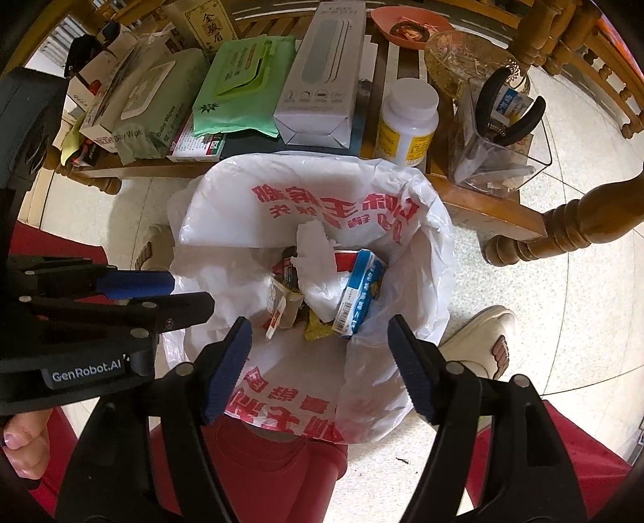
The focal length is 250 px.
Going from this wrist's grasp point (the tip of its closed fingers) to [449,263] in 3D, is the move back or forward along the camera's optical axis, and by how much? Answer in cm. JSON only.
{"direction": "forward", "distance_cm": 3.0}

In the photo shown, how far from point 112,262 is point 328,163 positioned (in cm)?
63.0

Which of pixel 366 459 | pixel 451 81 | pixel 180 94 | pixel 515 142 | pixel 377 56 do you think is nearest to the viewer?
pixel 515 142

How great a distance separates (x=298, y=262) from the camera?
31.9 cm

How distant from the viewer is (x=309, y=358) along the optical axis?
28.1cm

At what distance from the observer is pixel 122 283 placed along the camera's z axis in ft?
0.354

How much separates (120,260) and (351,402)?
0.611 m

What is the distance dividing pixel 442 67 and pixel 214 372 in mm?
322

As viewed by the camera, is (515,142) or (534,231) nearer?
(515,142)

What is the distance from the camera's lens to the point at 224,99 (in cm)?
20.0

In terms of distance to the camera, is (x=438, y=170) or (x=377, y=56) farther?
(x=377, y=56)

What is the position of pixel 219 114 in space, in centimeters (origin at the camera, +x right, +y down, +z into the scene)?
(-10.1, -14.1, 19.9)

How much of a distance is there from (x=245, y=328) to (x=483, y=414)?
0.325 ft

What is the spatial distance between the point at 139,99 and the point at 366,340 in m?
0.414

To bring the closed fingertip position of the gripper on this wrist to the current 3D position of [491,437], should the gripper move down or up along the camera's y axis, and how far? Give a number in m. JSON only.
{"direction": "down", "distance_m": 0.020}

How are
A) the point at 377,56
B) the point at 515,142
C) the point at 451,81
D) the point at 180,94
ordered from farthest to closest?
the point at 377,56 > the point at 180,94 > the point at 451,81 > the point at 515,142

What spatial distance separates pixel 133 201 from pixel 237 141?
18.05 inches

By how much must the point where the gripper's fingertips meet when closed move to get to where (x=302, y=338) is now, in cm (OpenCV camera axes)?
(-2.8, 7.0, 18.8)

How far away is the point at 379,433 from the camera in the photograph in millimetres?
153

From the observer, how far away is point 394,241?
253 mm

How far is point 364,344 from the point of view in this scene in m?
0.263

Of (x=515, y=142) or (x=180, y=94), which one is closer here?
(x=515, y=142)

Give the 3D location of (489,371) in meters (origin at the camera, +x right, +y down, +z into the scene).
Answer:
(0.232, 0.158, 0.260)

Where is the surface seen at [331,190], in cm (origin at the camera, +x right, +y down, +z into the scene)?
(0.8, -5.8, 20.9)

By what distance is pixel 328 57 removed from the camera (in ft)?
0.595

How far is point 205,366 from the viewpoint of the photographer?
0.073 metres

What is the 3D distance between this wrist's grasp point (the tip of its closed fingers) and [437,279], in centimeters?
8.7
